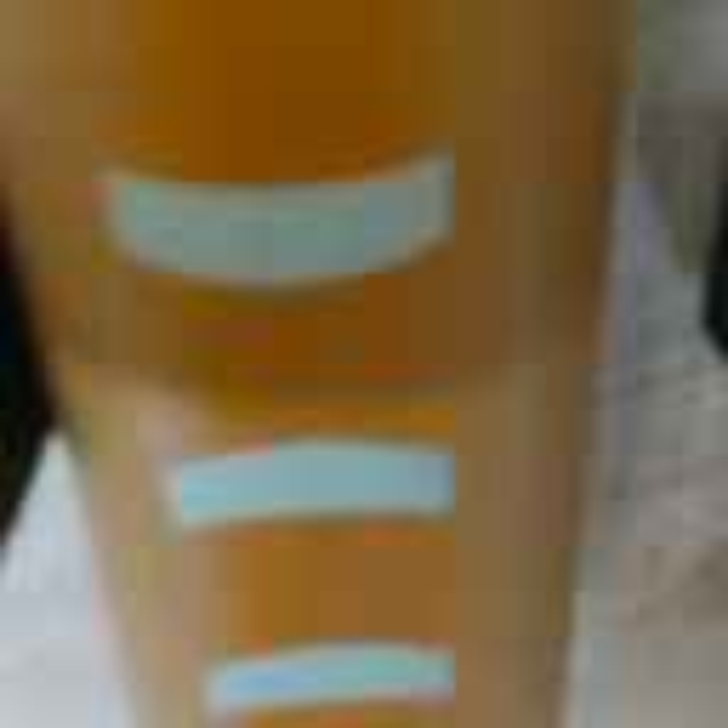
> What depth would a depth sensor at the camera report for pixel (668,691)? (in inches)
3.8
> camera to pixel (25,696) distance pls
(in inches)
3.6
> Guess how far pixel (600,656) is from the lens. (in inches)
3.7
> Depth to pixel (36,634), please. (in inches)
3.5
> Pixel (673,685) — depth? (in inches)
3.8
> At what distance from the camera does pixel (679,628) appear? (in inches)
3.6
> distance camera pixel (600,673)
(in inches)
3.7
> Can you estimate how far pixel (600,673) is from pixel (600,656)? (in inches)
0.1
